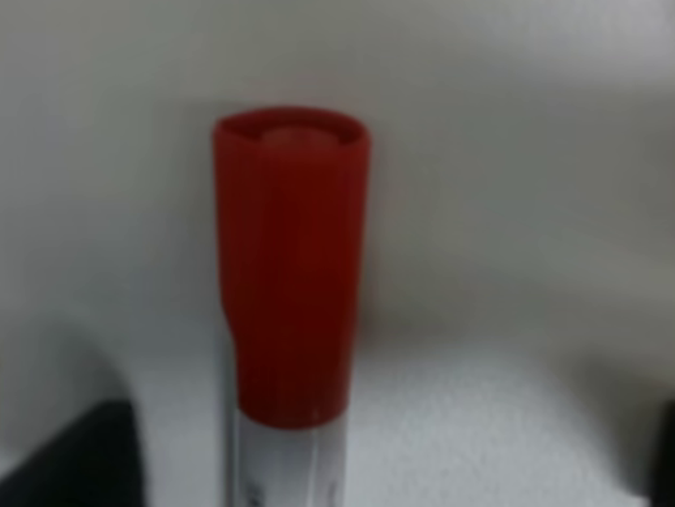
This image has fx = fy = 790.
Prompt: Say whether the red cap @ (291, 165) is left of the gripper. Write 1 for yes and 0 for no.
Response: 1

